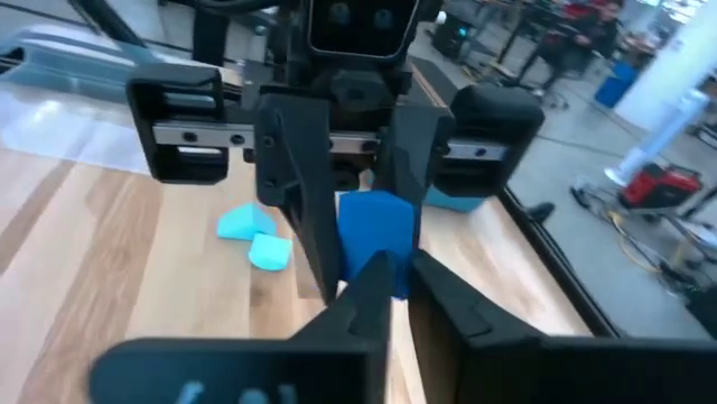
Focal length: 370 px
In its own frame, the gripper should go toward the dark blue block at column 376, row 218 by 0.7 cm to the left and 1.2 cm up.
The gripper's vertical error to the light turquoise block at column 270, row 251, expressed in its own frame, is 10.8 cm down.
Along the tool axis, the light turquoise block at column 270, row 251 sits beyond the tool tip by 21.3 cm.
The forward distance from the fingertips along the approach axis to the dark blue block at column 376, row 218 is 0.8 cm.
